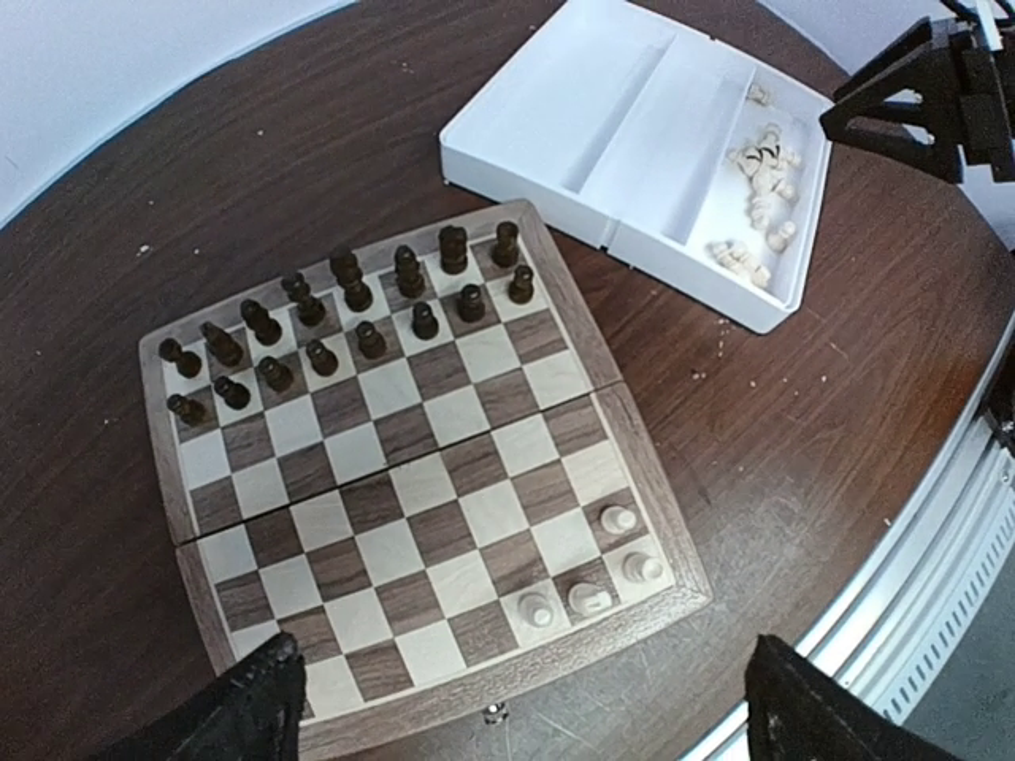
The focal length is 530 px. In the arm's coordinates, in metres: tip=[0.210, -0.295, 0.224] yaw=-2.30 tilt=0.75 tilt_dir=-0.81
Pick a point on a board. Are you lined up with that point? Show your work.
Board: pixel (375, 511)
Spot straight below the gripper: (499, 607)
Offset right in the picture ≈ -0.069 m
Offset up in the picture ≈ 0.049 m
Picture right, in the arm's axes = (cos(yaw), sin(yaw)) = (cos(-2.30), sin(-2.30)) = (-0.666, -0.746)
Picture up, in the arm's axes = (-sin(yaw), cos(yaw)) = (0.746, -0.666)
Move = offset right * picture right + offset up * picture up = -0.069 * (-0.666, -0.746) + 0.049 * (0.746, -0.666) = (0.083, 0.019) m
Target = tip + move = (0.210, -0.295) + (0.083, 0.019) = (0.293, -0.276) m
Length of the move = sqrt(0.083^2 + 0.019^2) = 0.085 m
Lined up (within 0.02 m)? 0.085 >= 0.02, so no
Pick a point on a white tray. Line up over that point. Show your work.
White tray: pixel (611, 119)
Spot straight below the gripper: (499, 607)
Offset right in the picture ≈ 0.084 m
Offset up in the picture ≈ 0.371 m
Picture right, in the arm's axes = (cos(yaw), sin(yaw)) = (cos(-2.30), sin(-2.30)) = (-0.666, -0.746)
Picture up, in the arm's axes = (-sin(yaw), cos(yaw)) = (0.746, -0.666)
Move = offset right * picture right + offset up * picture up = 0.084 * (-0.666, -0.746) + 0.371 * (0.746, -0.666) = (0.221, -0.310) m
Target = tip + move = (0.210, -0.295) + (0.221, -0.310) = (0.431, -0.605) m
Length of the move = sqrt(0.221^2 + (-0.310)^2) = 0.381 m
Lined up to begin with (within 0.02 m)? 0.381 >= 0.02, so no
